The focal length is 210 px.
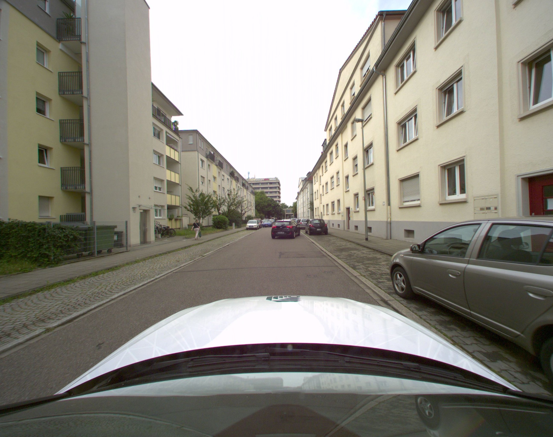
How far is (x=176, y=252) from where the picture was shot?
425 inches

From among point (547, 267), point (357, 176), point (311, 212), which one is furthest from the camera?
point (311, 212)

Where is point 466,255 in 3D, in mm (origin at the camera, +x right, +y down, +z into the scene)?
(2317, 477, 2581)

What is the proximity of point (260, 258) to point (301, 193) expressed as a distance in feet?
199

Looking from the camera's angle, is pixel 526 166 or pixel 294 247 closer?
pixel 526 166

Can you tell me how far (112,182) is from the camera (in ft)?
39.8

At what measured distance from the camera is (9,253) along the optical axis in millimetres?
6811

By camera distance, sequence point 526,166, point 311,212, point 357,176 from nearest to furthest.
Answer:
point 526,166
point 357,176
point 311,212

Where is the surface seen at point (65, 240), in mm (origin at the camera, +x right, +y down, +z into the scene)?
(-7823, 823, 7522)

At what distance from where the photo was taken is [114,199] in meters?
12.1

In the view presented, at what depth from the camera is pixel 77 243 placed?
7.99 meters

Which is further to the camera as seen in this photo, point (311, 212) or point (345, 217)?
point (311, 212)

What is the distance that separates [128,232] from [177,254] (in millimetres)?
4502

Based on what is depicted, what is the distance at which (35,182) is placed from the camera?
35.9 ft

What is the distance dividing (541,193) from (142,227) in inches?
732

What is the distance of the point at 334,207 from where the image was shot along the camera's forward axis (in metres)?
24.8

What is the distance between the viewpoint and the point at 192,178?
103 feet

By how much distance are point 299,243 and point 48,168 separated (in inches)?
579

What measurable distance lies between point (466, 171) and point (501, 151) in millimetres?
1073

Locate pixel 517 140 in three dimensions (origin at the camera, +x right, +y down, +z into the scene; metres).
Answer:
(6.50, -2.07, 5.66)

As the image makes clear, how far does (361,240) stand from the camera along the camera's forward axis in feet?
39.4

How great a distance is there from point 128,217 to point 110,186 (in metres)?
2.08

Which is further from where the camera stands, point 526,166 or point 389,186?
point 389,186
